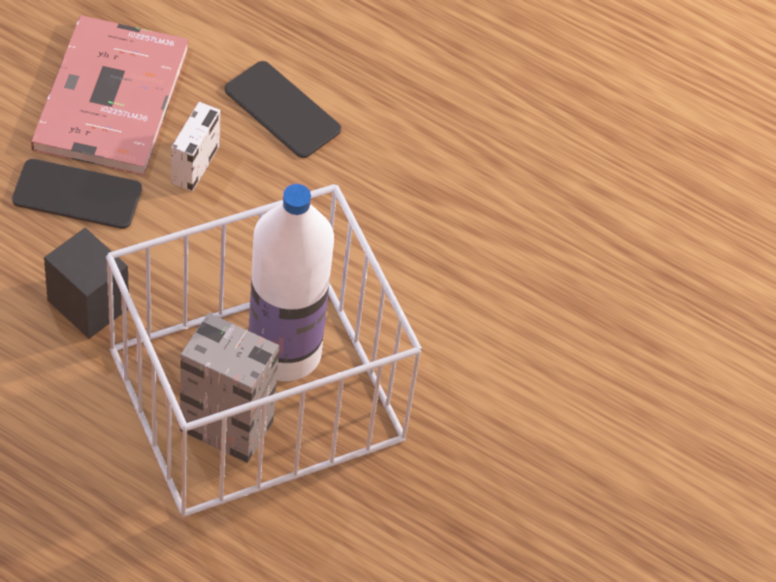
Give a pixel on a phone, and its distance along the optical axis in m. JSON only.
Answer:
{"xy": [77, 193], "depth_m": 2.736}

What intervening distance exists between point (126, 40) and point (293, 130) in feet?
0.82

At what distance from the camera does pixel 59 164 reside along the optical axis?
108.59 inches

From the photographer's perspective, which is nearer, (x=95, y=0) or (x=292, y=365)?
(x=292, y=365)

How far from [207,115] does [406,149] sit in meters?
0.26

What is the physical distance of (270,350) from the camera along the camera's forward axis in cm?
244.6

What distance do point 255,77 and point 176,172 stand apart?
0.643 ft

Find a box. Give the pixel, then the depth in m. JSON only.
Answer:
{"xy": [227, 383], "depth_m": 2.435}

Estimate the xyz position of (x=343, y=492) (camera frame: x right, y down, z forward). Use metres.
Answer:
(-0.050, 0.229, 2.546)

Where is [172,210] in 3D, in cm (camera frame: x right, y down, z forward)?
(-26.5, -9.8, 274.3)

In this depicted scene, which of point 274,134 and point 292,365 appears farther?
point 274,134

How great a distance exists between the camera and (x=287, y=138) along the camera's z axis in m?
2.81

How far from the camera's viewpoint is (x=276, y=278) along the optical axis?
2448 mm

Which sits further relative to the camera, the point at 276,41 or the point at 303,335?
the point at 276,41

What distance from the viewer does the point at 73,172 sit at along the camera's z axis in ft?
9.03

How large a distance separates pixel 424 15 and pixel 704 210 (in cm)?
46.0

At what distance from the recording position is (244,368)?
2.43 m

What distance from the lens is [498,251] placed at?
274.9 centimetres

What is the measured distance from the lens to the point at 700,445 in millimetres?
2619
